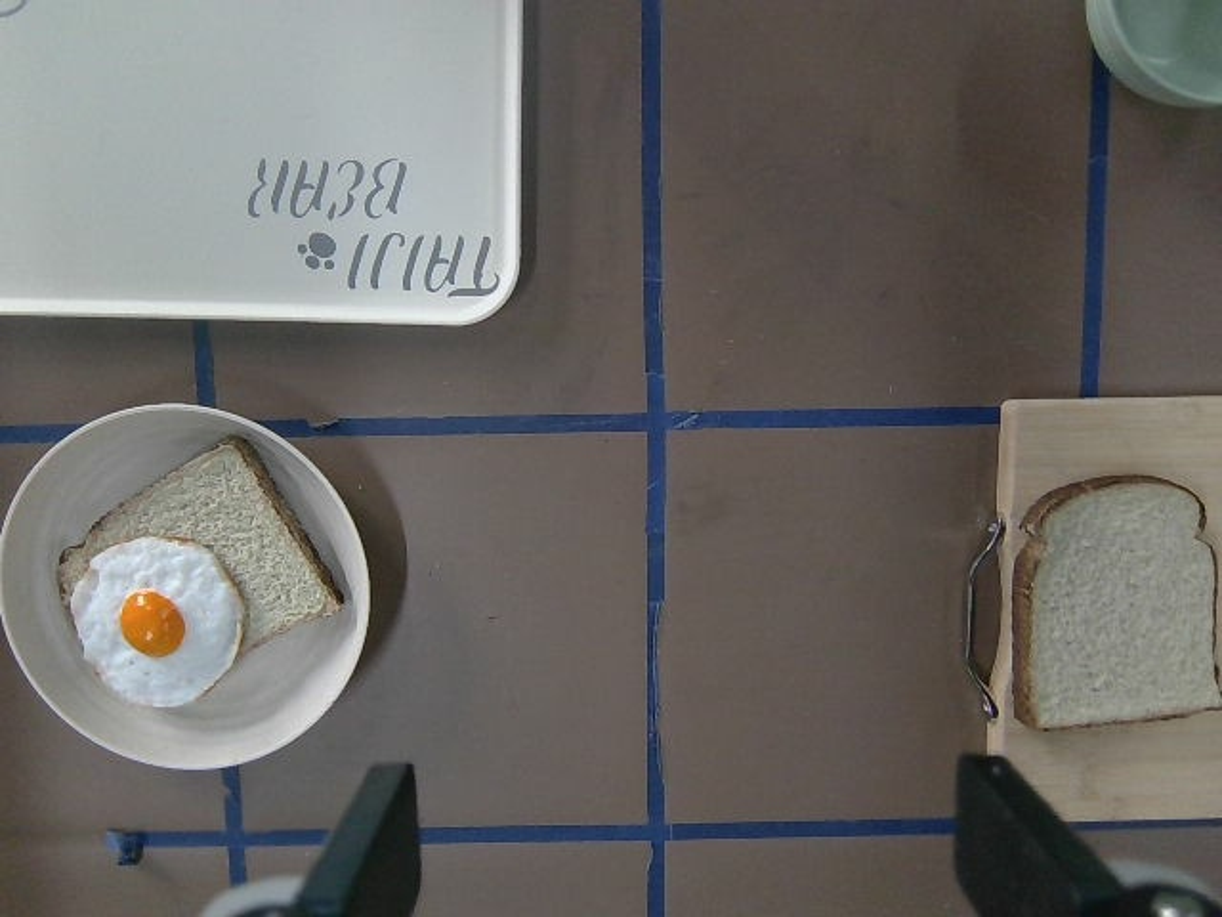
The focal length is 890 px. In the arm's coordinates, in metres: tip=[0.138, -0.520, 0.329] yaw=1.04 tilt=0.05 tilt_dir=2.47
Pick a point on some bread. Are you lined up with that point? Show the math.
Bread: pixel (1114, 572)
Where the gripper would land: (634, 525)
Error right in the image ~ 0.252 m
Error up in the image ~ -0.027 m
Image right, in the arm's axes = (cos(yaw), sin(yaw)) = (cos(1.04), sin(1.04)) = (0.506, 0.862)
Image up, in the arm's axes = (-sin(yaw), cos(yaw)) = (-0.862, 0.506)
Move = error right * image right + error up * image up = 0.252 * (0.506, 0.862) + (-0.027) * (-0.862, 0.506) = (0.151, 0.204) m
Goal = tip + move = (0.138, -0.520) + (0.151, 0.204) = (0.289, -0.316) m
Length of the move = sqrt(0.151**2 + 0.204**2) = 0.254 m
Lined up (within 0.02 m)? 0.254 >= 0.02, so no
